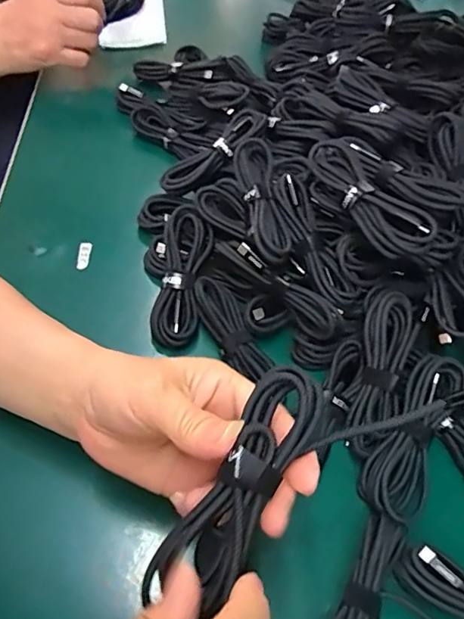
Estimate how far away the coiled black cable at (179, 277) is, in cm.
40.2
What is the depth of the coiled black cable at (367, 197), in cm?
36.6
